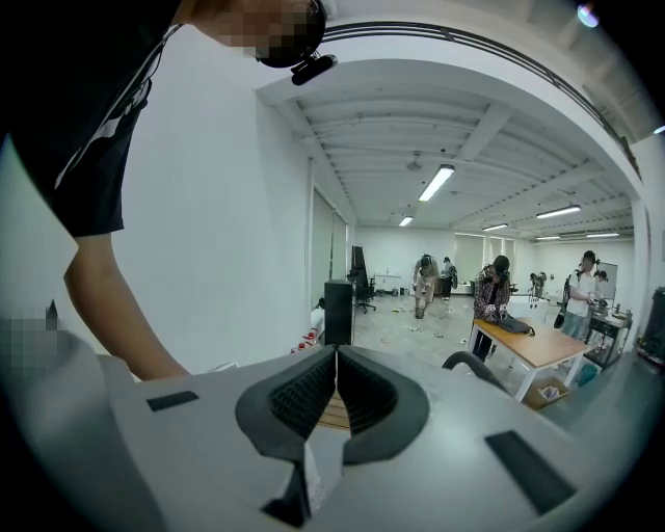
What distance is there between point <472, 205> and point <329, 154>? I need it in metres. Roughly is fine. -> 3.6 meters.
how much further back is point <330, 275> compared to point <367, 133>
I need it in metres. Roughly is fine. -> 2.3 meters.
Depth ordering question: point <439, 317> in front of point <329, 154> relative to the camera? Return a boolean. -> False
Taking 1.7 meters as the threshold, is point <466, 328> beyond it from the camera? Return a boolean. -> True
